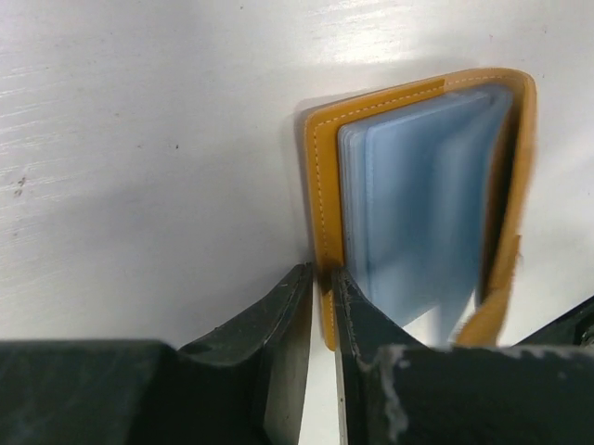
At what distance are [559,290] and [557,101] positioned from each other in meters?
0.148

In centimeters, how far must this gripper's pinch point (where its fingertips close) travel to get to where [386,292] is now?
3.4

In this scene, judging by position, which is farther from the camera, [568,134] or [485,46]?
[568,134]

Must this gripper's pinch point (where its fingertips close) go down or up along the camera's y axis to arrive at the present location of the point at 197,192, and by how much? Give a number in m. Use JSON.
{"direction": "up", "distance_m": 0.027}

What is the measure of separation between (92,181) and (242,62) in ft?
0.161

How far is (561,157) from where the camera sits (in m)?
0.190

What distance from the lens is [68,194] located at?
0.106 m

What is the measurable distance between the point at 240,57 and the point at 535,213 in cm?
17.4

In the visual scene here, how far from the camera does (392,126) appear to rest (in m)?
0.127

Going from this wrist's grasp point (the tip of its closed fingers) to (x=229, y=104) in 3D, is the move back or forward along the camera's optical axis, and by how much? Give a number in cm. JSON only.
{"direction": "back", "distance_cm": 3.7}

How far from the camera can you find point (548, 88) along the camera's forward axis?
0.164 metres

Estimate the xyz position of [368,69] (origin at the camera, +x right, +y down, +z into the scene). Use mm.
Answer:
(23, -48, 125)

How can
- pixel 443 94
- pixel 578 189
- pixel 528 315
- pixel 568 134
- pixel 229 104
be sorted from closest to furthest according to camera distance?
pixel 229 104, pixel 443 94, pixel 568 134, pixel 578 189, pixel 528 315

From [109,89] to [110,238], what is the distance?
0.040 meters

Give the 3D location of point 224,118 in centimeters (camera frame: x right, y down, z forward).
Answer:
(-2.0, -2.9, 11.3)

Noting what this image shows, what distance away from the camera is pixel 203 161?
0.382 feet

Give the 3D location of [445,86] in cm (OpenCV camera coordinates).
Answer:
(5.2, -4.8, 13.8)

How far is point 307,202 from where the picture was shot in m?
0.137

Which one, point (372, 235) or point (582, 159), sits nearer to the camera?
point (372, 235)

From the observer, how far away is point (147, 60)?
0.328 feet

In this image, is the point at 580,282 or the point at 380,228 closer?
the point at 380,228

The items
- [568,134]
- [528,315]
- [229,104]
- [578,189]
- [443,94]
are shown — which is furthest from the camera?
[528,315]

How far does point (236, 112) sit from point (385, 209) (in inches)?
2.43

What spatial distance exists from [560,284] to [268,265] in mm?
219

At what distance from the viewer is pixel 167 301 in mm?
132

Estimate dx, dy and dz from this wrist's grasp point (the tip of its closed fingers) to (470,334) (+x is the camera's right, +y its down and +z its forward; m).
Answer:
(0.078, 0.038, 0.046)

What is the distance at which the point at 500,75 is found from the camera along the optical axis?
146 mm
